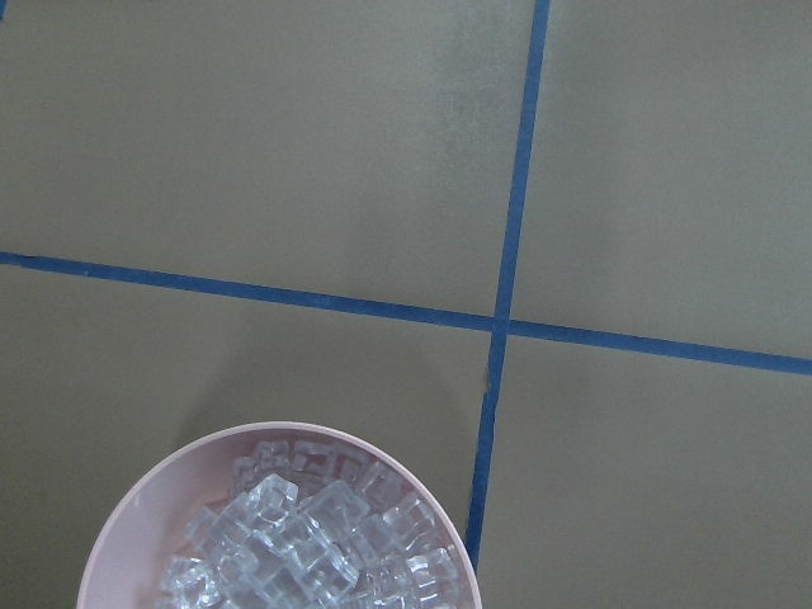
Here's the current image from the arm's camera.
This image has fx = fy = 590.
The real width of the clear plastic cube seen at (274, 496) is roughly 25 millimetres.
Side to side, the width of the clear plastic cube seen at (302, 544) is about 28 millimetres.
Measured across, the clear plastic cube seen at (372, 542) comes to 27 millimetres.
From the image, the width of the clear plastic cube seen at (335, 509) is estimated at 28 millimetres.
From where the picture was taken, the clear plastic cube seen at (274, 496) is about 332 millimetres away.
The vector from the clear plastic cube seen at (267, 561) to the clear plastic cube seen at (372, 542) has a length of 59 millimetres.
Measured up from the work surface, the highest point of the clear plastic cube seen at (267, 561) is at 60 millimetres.
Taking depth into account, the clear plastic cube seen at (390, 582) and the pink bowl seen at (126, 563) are 143 millimetres apart.
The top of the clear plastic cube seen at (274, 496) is 57 millimetres above the work surface.
